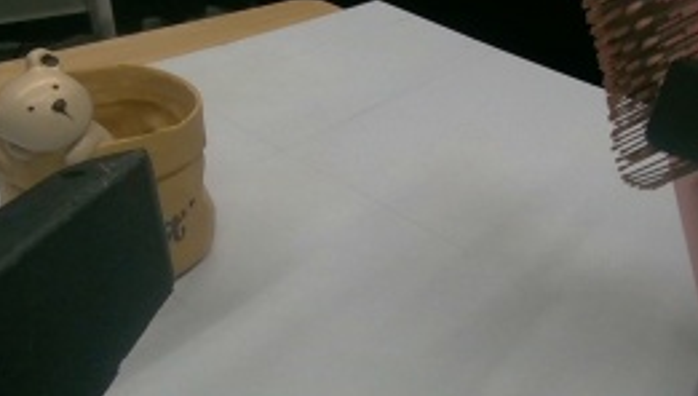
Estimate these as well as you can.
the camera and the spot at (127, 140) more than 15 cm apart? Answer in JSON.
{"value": true}
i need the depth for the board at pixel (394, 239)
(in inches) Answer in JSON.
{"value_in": 12.1}
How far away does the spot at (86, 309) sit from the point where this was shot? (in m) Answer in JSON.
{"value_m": 0.070}
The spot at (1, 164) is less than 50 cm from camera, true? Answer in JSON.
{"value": true}
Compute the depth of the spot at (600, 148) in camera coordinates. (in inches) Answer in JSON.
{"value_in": 16.0}
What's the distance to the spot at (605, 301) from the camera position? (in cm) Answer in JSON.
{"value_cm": 27.8}
